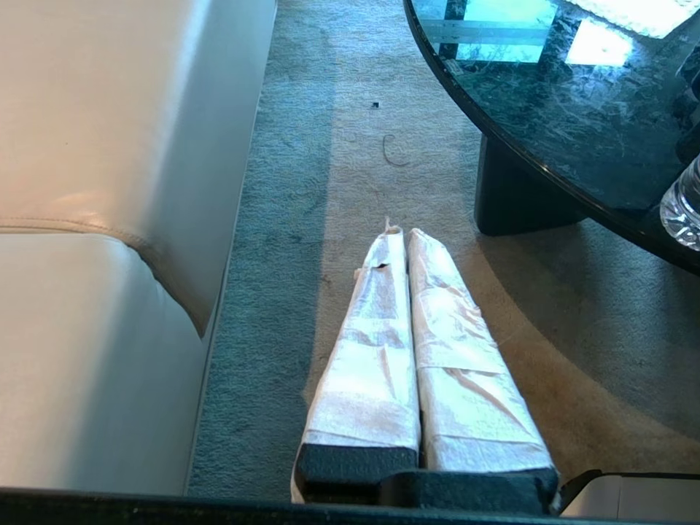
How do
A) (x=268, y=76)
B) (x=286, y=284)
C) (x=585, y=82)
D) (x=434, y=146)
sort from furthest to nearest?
(x=268, y=76), (x=434, y=146), (x=286, y=284), (x=585, y=82)

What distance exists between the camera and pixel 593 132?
0.438 metres

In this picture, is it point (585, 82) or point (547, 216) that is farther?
point (547, 216)

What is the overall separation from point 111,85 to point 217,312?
0.300 m

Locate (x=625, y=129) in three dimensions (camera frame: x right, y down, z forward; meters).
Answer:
(0.259, -0.125, 0.438)

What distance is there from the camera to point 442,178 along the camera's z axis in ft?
3.246

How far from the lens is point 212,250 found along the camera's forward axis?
1.906 feet

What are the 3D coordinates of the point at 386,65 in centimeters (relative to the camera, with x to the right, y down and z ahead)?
(8.9, -49.1, 118.2)

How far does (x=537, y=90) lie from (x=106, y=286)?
17.20 inches

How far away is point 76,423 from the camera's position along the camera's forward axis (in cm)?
32.7

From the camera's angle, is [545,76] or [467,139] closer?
[545,76]

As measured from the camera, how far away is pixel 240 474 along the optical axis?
2.287ft

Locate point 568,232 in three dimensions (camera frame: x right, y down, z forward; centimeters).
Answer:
(42.6, -5.9, 91.5)

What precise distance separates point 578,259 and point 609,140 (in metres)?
0.502

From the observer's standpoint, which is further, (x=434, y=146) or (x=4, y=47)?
(x=434, y=146)

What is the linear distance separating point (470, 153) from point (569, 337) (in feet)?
1.442

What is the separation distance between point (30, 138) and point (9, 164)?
32 mm

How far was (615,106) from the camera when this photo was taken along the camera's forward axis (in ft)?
1.490

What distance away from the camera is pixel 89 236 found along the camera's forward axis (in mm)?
408

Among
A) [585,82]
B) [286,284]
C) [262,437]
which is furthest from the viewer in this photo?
[286,284]

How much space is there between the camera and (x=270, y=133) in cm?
107.4

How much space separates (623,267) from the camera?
2.867 feet

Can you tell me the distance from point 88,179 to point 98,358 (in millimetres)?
174
